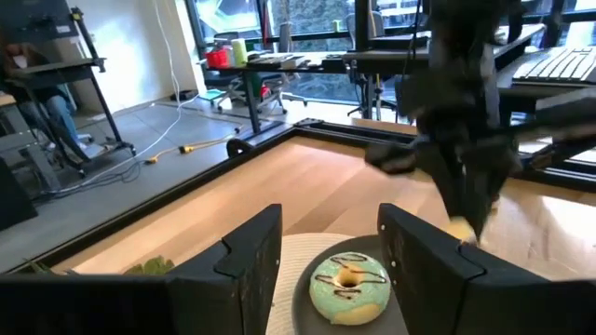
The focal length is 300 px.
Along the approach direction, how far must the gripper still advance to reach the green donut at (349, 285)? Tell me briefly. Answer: 157mm ahead.
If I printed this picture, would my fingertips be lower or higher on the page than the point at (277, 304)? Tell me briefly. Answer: The fingertips are higher in the picture.
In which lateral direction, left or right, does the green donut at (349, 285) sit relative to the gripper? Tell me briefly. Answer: From what I can see, right.
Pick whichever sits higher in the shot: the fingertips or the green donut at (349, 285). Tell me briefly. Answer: In the shot, the fingertips appear higher than the green donut at (349, 285).
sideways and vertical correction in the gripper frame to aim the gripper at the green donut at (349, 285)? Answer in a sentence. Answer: Move the gripper 40mm right and 163mm down.
